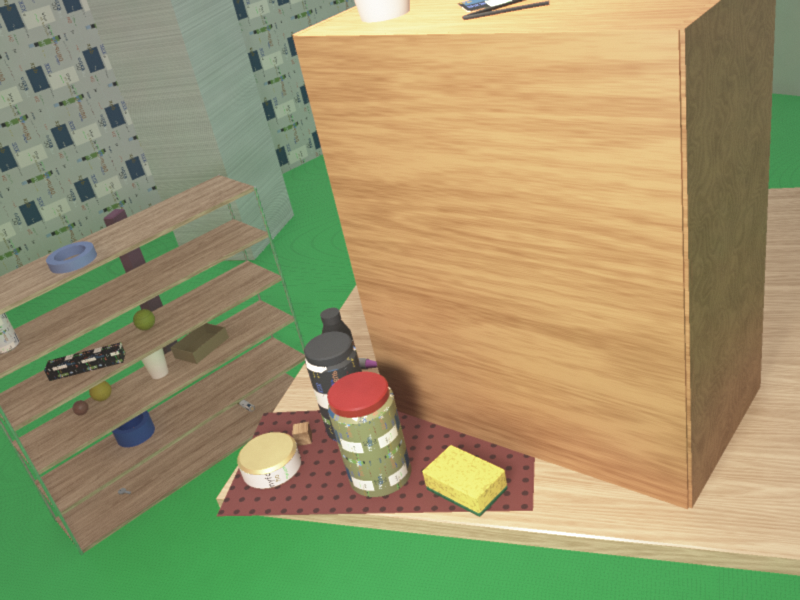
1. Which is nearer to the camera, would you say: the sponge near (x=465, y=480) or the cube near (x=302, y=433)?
The sponge is closer.
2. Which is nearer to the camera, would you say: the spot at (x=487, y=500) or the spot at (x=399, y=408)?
The spot at (x=487, y=500) is closer.
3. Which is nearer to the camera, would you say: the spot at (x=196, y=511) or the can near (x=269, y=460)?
The can near (x=269, y=460) is closer.
